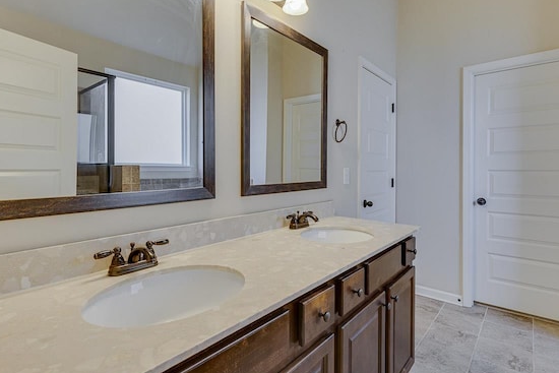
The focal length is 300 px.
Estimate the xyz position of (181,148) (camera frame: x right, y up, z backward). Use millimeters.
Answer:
(-398, 152, -1191)

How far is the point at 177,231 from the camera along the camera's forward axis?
1.12 meters

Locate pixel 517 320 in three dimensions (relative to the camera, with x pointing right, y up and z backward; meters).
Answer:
(1.85, -1.04, -2.43)

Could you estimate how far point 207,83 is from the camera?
48.8 inches

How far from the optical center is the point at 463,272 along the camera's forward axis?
2.67 metres

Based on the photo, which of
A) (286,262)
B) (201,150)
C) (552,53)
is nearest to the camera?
(286,262)

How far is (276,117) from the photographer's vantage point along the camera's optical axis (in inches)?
65.1

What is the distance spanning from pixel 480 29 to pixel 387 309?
2.53 metres

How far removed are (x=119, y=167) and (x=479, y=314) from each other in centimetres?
287

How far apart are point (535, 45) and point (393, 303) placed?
237 centimetres

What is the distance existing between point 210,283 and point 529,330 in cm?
253

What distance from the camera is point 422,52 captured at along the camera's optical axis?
2.84 meters

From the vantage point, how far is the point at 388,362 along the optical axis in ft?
4.46

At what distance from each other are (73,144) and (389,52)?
9.17 feet

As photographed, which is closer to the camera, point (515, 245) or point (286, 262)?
point (286, 262)

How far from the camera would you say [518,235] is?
98.1 inches

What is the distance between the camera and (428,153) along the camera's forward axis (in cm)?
282

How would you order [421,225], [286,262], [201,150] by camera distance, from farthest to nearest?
[421,225] > [201,150] > [286,262]

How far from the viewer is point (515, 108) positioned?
245 cm

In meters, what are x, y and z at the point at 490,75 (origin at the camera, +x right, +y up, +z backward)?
(1.74, 0.92, -2.53)

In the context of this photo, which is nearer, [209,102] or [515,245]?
[209,102]

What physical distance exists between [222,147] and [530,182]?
2470 millimetres

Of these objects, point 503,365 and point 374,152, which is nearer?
point 503,365
